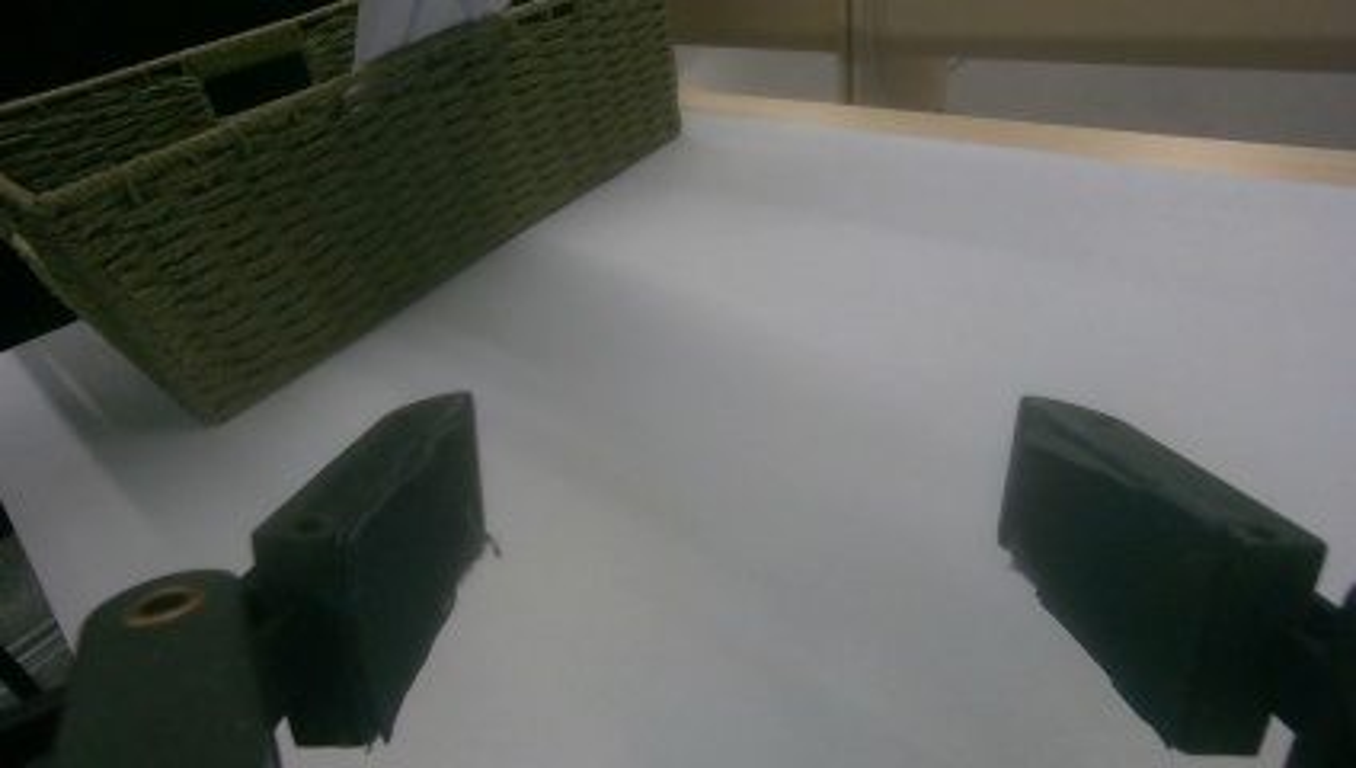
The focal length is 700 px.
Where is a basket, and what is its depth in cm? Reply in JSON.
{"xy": [318, 206], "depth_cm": 34.2}
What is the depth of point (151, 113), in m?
0.476
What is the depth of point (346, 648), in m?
0.065
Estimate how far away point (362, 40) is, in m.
0.334
